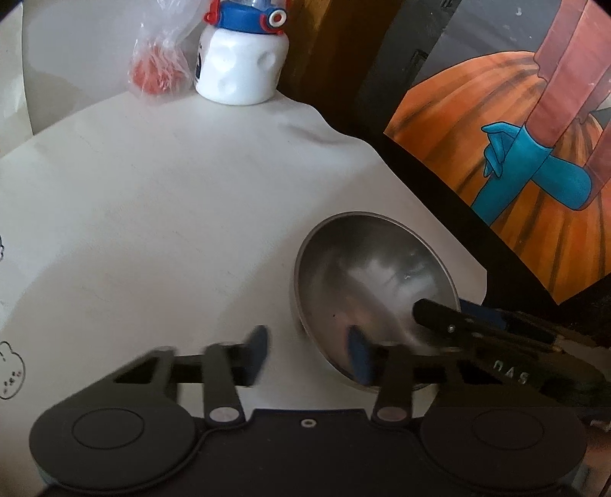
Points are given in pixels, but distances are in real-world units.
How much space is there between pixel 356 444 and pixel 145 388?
0.184 ft

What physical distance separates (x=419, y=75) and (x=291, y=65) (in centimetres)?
26.6

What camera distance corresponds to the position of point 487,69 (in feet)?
1.12

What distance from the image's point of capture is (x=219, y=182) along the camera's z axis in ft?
0.77

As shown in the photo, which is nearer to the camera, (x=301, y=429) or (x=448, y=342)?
(x=301, y=429)

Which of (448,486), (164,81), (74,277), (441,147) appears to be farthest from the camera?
(441,147)

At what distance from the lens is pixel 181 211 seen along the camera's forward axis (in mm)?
208

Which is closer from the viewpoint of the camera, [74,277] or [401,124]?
[74,277]

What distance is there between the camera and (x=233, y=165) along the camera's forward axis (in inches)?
9.86

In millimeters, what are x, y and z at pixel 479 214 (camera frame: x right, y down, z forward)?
(365, -107, 528)

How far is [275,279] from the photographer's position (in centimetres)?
20.5

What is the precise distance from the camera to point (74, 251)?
0.520 ft

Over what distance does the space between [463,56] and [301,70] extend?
302mm

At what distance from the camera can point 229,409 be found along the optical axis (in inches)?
2.38

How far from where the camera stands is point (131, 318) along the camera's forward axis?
0.508ft

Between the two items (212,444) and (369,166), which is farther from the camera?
(369,166)

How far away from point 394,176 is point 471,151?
286 mm

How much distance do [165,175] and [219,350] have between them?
0.19 meters

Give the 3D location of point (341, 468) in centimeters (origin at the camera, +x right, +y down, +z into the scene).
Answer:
(0.6, 3.9, 4.4)

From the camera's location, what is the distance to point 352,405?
17.0cm

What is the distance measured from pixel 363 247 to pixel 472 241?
50.5 cm

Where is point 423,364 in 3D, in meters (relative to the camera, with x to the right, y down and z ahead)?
(0.037, 0.033, 0.084)

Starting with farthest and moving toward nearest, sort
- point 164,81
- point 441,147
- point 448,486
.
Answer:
1. point 441,147
2. point 164,81
3. point 448,486
